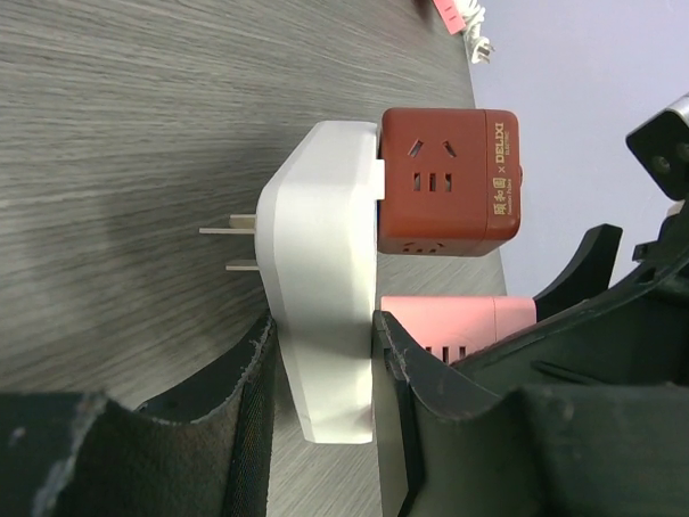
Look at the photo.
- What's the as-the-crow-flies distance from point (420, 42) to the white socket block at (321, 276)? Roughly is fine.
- approx. 390 mm
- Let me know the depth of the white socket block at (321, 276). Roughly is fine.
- approx. 123 mm
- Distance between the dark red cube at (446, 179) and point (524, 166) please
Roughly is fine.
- approx. 526 mm
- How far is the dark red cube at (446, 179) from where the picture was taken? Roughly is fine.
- approx. 161 mm
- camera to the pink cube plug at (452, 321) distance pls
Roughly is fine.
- approx. 194 mm
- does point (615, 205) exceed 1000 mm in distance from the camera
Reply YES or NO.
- NO
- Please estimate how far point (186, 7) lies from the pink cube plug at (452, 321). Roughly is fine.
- approx. 174 mm
